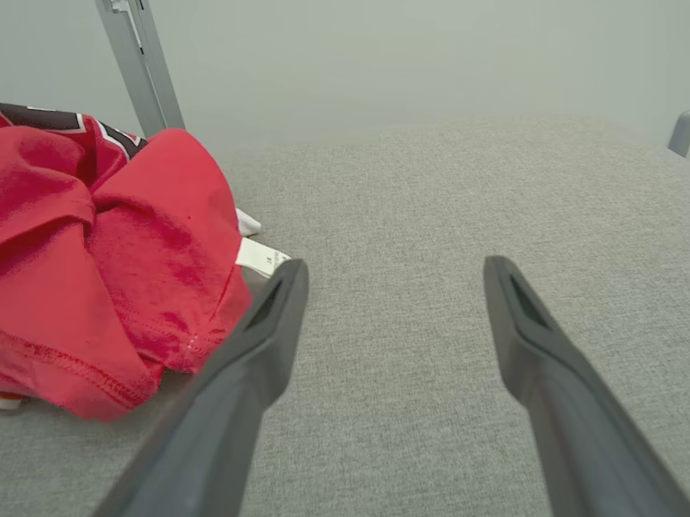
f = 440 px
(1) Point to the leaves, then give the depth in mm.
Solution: This photo doesn't show any leaves.
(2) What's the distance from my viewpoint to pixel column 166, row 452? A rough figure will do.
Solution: Roughly 64mm.
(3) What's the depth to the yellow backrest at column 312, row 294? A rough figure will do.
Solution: The camera can't see the yellow backrest from here.
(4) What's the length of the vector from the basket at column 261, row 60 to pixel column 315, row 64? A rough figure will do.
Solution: I can't tell, because I don't see any basket.
